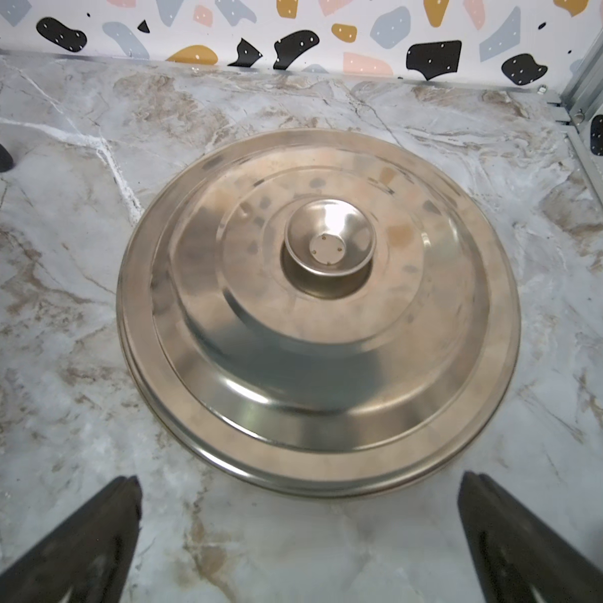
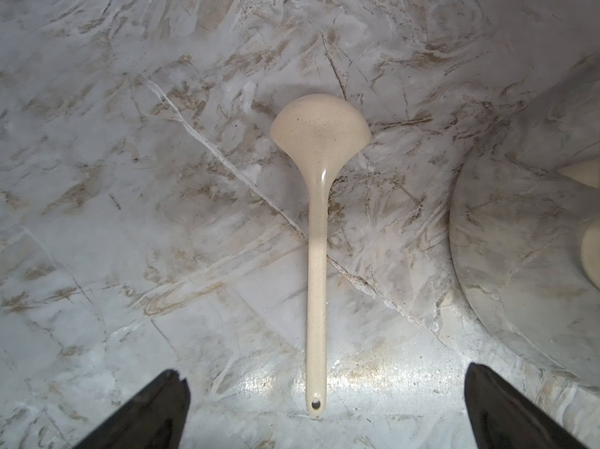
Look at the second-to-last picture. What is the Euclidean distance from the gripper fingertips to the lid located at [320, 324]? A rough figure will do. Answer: 0.11 metres
